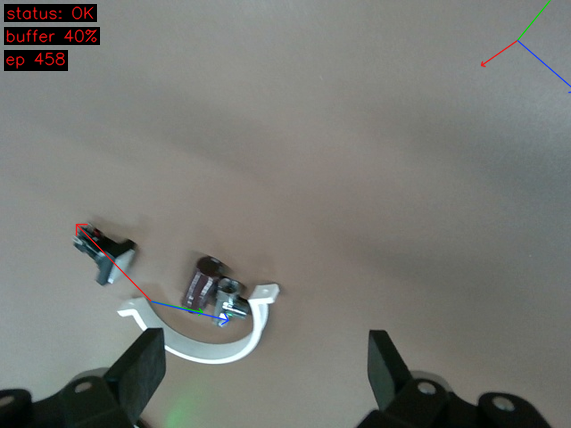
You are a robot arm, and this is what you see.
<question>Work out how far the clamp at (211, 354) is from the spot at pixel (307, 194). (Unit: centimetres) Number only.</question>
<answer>24.0</answer>
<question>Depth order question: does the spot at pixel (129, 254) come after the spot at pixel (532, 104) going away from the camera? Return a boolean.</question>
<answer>True</answer>
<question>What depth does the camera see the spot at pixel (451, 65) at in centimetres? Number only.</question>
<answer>25.0</answer>
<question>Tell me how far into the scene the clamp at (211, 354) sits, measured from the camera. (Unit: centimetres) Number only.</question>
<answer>41.8</answer>
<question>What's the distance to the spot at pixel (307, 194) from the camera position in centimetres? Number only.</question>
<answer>31.7</answer>
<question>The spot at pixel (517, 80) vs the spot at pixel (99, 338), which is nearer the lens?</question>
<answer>spot at pixel (517, 80)</answer>
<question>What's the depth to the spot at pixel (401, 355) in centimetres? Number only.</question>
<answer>37.7</answer>
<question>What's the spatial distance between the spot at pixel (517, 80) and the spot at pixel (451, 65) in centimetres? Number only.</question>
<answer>4.7</answer>
